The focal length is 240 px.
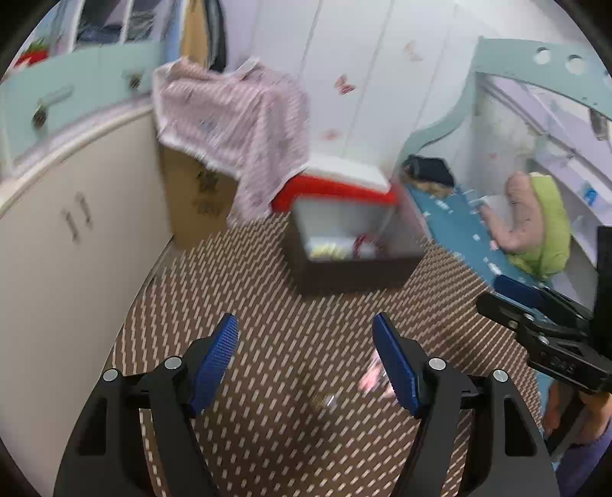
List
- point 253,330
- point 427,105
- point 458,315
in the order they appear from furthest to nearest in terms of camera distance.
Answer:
point 427,105
point 458,315
point 253,330

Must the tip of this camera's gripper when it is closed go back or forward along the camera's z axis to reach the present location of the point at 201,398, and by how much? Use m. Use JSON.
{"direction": "back", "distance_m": 0.066}

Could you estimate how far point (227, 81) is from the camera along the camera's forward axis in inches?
35.47

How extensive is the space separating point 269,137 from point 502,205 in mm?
1428

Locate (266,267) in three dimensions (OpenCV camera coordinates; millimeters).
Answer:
(-48, 12, 277)

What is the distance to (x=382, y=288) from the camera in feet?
0.901

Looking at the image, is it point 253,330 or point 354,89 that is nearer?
point 253,330

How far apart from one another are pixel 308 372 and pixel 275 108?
33.29 inches

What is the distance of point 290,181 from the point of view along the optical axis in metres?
1.267

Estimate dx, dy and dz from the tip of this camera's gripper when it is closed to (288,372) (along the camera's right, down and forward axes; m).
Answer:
(-0.016, 0.069, 0.063)

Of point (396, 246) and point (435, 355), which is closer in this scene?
point (435, 355)

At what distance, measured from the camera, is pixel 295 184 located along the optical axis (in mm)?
1275

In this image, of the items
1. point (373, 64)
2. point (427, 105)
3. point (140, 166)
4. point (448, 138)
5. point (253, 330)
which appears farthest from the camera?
point (448, 138)

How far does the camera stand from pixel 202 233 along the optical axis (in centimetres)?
107.2

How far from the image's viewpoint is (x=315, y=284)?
9.20 inches

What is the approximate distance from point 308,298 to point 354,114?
1415 millimetres

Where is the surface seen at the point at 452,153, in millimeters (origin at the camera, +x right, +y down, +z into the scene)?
(1032, -734, 1335)

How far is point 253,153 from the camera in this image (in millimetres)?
706

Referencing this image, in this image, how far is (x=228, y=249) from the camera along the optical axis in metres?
0.285

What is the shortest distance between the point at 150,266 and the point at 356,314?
106.2 centimetres

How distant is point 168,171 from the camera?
0.850m

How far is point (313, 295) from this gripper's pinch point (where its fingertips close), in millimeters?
121

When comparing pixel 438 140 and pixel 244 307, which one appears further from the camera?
pixel 438 140

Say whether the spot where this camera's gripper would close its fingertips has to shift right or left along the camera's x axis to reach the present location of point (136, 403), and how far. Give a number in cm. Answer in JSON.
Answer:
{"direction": "left", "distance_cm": 6.0}

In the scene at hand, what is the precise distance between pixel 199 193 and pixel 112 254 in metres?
0.453

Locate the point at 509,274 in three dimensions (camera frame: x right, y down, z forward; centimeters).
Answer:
(107.2, 9.6, 90.9)

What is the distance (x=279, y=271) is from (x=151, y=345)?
0.164 meters
